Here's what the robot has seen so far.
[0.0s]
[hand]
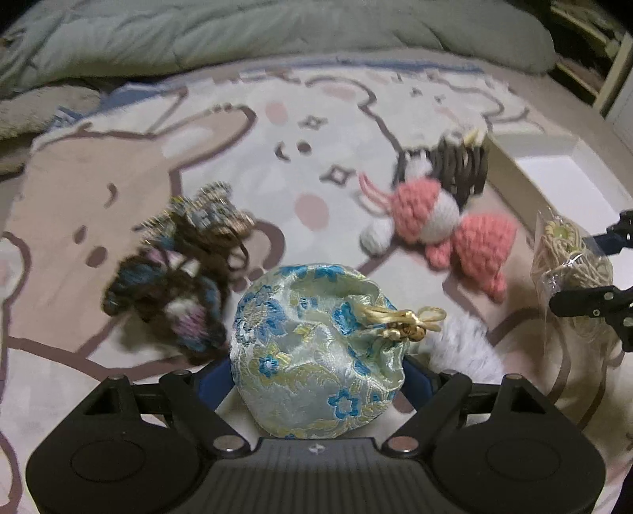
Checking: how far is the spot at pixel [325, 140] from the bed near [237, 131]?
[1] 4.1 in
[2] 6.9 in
1
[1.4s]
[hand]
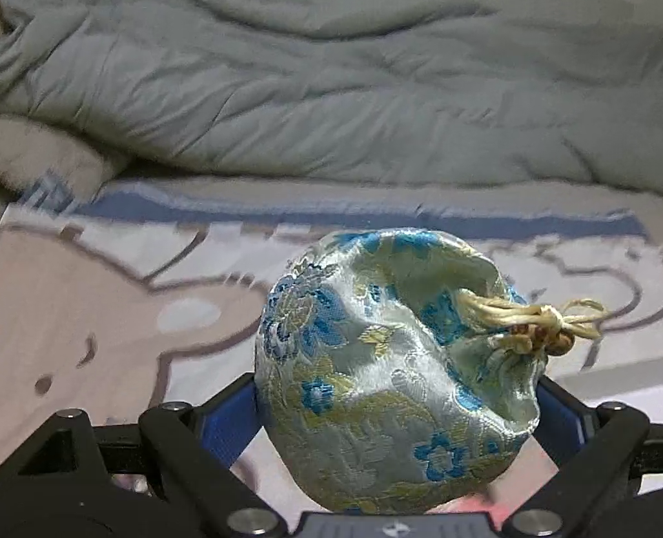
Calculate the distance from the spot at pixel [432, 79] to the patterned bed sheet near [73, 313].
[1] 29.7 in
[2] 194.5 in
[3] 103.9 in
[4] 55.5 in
1
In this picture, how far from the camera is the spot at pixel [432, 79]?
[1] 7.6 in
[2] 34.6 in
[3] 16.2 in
2
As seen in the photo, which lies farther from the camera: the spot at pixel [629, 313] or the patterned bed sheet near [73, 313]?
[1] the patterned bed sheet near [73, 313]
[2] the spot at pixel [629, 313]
2
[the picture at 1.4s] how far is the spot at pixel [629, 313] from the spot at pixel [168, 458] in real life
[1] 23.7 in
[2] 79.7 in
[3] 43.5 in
1
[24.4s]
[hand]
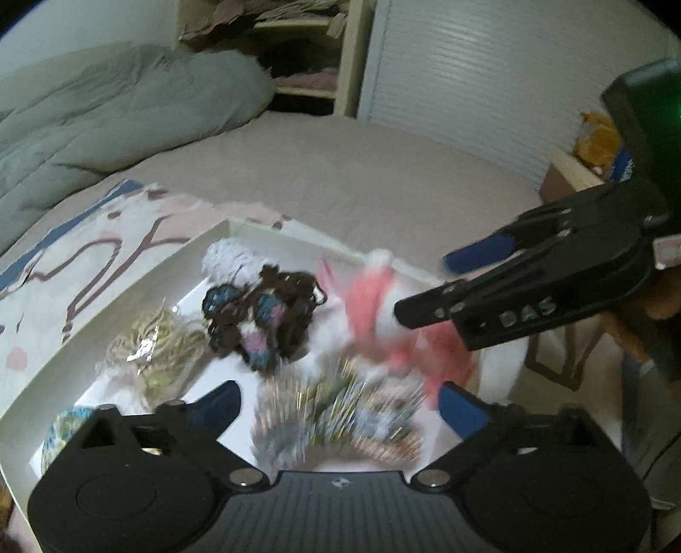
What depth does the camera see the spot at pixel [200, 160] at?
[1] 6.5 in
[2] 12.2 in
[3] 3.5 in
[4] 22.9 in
4
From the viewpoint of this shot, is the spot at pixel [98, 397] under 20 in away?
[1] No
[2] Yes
2
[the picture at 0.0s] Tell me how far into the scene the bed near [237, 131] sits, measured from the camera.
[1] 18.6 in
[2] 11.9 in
2
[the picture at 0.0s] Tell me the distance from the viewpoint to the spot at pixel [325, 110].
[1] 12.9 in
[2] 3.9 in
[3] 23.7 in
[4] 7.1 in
1
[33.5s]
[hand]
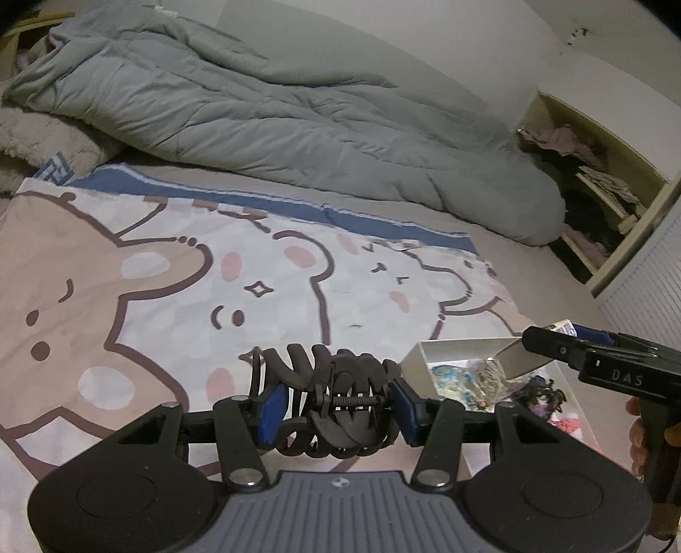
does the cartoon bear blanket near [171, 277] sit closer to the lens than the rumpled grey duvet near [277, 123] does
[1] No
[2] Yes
2
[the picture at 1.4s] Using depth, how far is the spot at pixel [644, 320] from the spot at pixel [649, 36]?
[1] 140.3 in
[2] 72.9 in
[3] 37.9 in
3
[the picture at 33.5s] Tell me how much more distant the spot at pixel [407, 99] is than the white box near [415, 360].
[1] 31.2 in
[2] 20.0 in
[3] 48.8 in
2
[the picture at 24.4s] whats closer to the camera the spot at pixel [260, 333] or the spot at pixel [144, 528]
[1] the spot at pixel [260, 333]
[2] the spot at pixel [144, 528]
2
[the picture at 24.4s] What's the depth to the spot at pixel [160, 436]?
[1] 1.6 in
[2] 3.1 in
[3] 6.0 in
2
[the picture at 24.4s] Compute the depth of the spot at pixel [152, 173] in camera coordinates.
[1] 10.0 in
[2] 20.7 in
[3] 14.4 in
2
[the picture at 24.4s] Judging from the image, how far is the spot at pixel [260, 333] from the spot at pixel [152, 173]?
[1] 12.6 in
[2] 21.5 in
2
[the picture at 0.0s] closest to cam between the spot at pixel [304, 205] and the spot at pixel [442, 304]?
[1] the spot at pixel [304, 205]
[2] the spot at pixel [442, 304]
2
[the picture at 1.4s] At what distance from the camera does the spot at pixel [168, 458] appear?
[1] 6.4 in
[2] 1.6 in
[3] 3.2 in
3
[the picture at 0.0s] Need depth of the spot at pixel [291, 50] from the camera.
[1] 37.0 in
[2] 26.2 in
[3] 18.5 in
3
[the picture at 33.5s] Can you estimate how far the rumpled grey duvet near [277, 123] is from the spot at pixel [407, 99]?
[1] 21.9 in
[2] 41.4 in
1
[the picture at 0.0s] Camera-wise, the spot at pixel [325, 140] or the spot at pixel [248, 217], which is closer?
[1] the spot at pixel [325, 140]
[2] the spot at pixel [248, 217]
2
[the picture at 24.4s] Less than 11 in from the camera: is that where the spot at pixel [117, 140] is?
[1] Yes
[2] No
2
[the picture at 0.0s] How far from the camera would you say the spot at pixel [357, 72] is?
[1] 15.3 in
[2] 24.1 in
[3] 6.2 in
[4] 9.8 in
1
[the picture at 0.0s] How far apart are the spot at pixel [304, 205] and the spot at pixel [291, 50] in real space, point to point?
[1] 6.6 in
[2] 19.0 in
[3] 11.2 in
2
